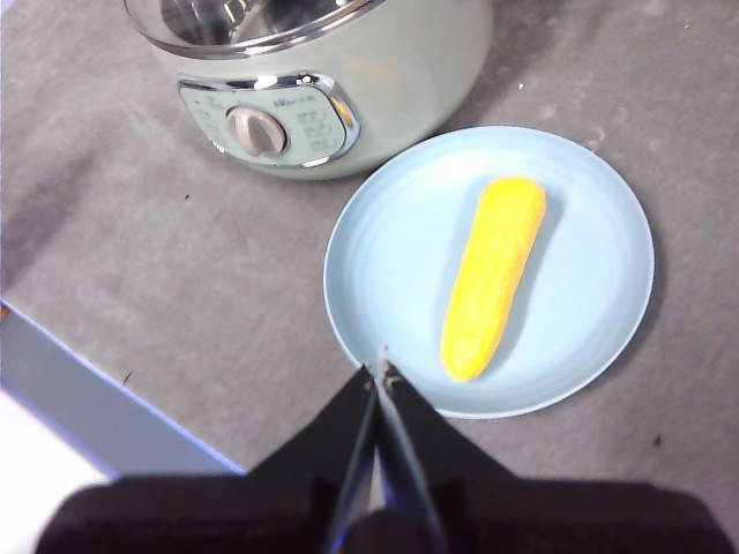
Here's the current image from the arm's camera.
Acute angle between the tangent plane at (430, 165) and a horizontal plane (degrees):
42
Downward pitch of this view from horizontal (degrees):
59
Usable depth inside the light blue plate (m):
0.019
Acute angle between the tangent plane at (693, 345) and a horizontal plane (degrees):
0
